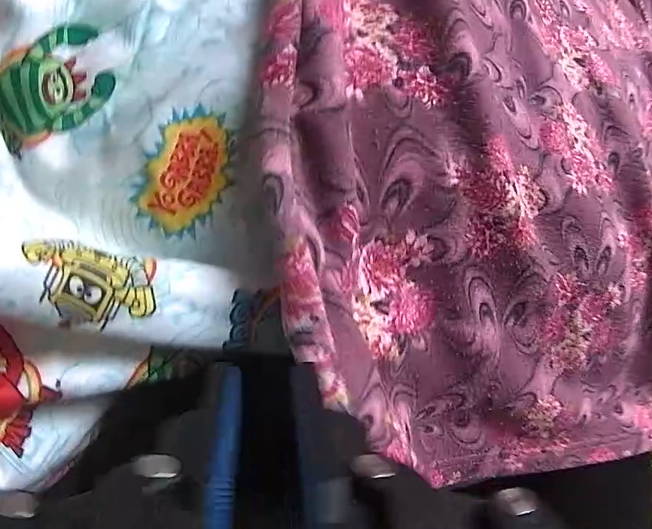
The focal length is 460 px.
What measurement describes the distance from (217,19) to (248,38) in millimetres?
13

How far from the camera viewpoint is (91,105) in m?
0.129

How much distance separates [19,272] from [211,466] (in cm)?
7.5

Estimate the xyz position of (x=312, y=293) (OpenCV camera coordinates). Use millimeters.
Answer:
(-3, 7, 118)

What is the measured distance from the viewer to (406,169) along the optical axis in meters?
0.143

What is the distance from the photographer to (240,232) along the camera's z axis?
0.485 feet

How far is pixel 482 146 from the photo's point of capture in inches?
6.17

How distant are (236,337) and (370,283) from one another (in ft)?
0.142

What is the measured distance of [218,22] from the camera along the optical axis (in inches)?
5.59

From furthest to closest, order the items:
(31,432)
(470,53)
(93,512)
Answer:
1. (470,53)
2. (31,432)
3. (93,512)

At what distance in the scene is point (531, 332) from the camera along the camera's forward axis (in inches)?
6.26

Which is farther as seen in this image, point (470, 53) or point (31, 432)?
point (470, 53)

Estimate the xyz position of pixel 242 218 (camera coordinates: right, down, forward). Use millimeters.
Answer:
(-27, -15, 148)

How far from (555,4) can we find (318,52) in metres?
0.171

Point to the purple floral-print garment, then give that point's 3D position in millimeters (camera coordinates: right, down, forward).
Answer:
[476,156], at (54, -38, 155)

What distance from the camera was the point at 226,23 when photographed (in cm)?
14.3

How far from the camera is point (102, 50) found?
5.03 inches

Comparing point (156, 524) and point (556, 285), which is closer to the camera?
point (156, 524)
